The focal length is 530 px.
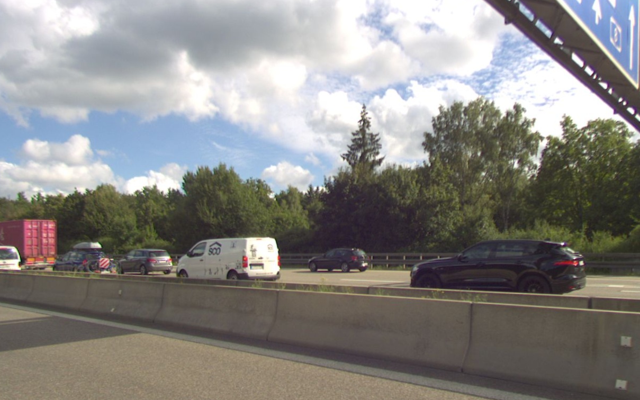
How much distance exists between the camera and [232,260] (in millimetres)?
19380

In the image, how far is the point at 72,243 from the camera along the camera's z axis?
262 ft

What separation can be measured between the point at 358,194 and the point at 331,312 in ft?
120

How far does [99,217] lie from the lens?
80.1m

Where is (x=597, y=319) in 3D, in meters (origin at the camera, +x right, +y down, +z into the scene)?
(2.87, 1.20, 5.28)

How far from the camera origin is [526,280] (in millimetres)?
13037

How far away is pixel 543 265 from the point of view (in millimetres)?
12784

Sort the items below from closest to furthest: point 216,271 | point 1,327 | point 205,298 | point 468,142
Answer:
point 205,298
point 1,327
point 216,271
point 468,142

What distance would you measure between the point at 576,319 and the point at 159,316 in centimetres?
811

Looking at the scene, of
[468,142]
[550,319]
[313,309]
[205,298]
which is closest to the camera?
[550,319]

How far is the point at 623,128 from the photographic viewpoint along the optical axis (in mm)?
50205

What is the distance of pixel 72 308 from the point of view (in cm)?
1334

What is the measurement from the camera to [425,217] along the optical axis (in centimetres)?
4028

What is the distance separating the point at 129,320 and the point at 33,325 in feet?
6.34

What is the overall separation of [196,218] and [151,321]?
5069cm

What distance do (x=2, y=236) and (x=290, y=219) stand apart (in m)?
35.6

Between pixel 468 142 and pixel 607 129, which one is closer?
pixel 607 129

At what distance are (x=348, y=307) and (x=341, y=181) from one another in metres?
35.8

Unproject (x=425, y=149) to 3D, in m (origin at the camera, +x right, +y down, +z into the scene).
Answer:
(11.30, -5.16, 56.37)

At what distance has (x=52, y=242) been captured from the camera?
4314cm

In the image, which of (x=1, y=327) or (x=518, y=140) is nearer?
(x=1, y=327)

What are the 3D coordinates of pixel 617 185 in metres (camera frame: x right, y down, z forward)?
(26.93, -1.21, 47.22)

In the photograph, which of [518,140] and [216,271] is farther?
[518,140]
